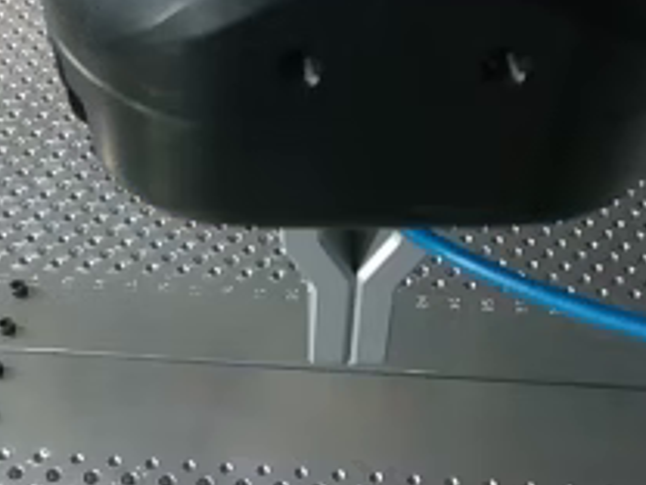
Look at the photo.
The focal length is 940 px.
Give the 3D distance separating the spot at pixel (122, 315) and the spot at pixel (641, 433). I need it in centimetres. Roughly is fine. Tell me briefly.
Just about 30 cm.

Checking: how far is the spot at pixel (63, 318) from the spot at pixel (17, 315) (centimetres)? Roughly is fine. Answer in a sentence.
The distance is about 3 cm.

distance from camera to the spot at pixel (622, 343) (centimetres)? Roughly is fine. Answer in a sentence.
The spot at pixel (622, 343) sits about 56 cm away.

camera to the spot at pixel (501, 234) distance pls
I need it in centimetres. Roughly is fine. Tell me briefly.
Somewhere near 62 cm.

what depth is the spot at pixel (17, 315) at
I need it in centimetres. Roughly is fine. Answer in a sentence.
That's 55 cm.

